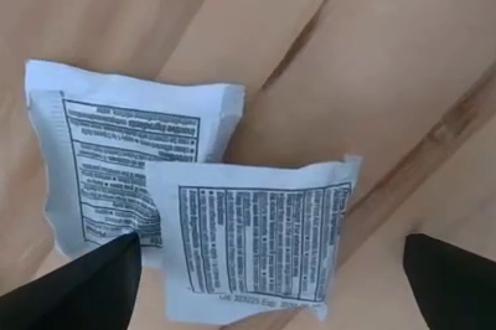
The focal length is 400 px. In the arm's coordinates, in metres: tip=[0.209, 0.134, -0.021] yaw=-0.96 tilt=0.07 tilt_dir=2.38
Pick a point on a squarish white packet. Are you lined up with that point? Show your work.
Squarish white packet: at (254, 241)
Spot straight below the gripper: (279, 254)
Gap right in the image ≈ -0.007 m
Gap up in the image ≈ 0.010 m
Image right, in the arm's axes = (cos(yaw), sin(yaw)) = (cos(-0.96), sin(-0.96)) = (0.574, -0.819)
Image up, in the arm's axes = (-sin(yaw), cos(yaw)) = (0.819, 0.574)
Move = gap right × image right + gap up × image up = -0.007 × (0.574, -0.819) + 0.010 × (0.819, 0.574) = (0.004, 0.011) m
Target = tip + move = (0.209, 0.134) + (0.004, 0.011) = (0.213, 0.145) m
Distance to move = √(0.004² + 0.011²) = 0.012 m
Lined up (within 0.02 m)? 0.012 < 0.02, so yes
